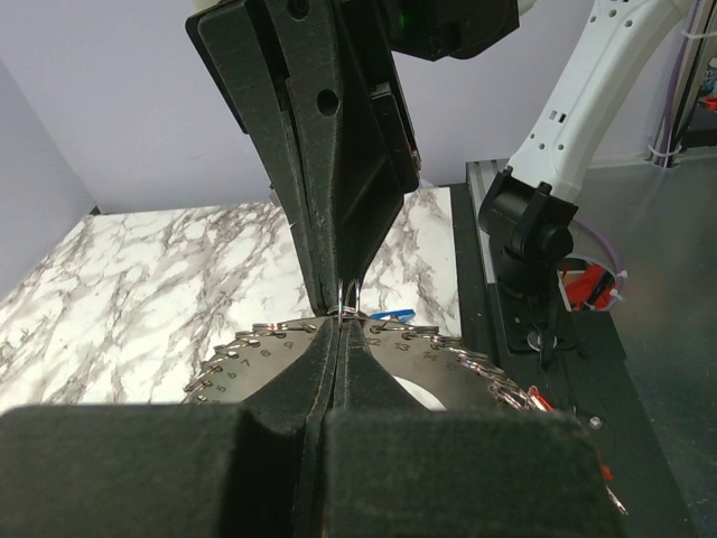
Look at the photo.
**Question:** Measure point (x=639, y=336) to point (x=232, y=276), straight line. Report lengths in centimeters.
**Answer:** Roughly 52.2 cm

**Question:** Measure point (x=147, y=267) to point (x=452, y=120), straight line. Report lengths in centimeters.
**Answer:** Roughly 54.6 cm

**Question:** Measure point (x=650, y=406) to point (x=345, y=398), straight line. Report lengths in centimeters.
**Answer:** Roughly 43.2 cm

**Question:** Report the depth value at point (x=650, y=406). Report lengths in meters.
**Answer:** Roughly 0.403 m

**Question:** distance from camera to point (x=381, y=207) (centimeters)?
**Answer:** Roughly 20.0 cm

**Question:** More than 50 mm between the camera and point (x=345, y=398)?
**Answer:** Yes

